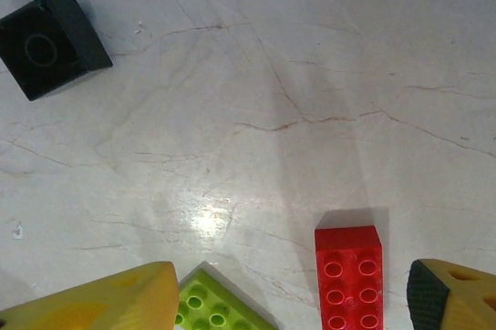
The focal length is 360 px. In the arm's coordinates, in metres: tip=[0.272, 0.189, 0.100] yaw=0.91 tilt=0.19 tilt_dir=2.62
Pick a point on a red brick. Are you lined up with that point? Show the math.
Red brick: pixel (347, 288)
Spot straight below the gripper: (296, 168)
Offset right in the image ≈ 0.026 m
Offset up in the image ≈ -0.056 m
Image right, in the arm's axes = (cos(yaw), sin(yaw)) = (cos(0.91), sin(0.91)) = (0.614, 0.790)
Image up, in the arm's axes = (-sin(yaw), cos(yaw)) = (-0.790, 0.614)
Move = offset right * image right + offset up * image up = 0.026 * (0.614, 0.790) + (-0.056) * (-0.790, 0.614) = (0.060, -0.014) m
Goal = tip + move = (0.272, 0.189) + (0.060, -0.014) = (0.332, 0.175) m
Distance to move = sqrt(0.060^2 + (-0.014)^2) = 0.062 m
Lined up (within 0.02 m)? 0.062 >= 0.02, so no
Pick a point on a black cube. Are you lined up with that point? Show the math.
Black cube: pixel (54, 44)
Spot straight below the gripper: (296, 168)
Offset right in the image ≈ -0.096 m
Offset up in the image ≈ 0.061 m
Image right, in the arm's axes = (cos(yaw), sin(yaw)) = (cos(0.91), sin(0.91)) = (0.614, 0.790)
Image up, in the arm's axes = (-sin(yaw), cos(yaw)) = (-0.790, 0.614)
Move = offset right * image right + offset up * image up = -0.096 * (0.614, 0.790) + 0.061 * (-0.790, 0.614) = (-0.107, -0.038) m
Goal = tip + move = (0.272, 0.189) + (-0.107, -0.038) = (0.165, 0.151) m
Distance to move = sqrt((-0.107)^2 + (-0.038)^2) = 0.114 m
Lined up (within 0.02 m)? 0.114 >= 0.02, so no
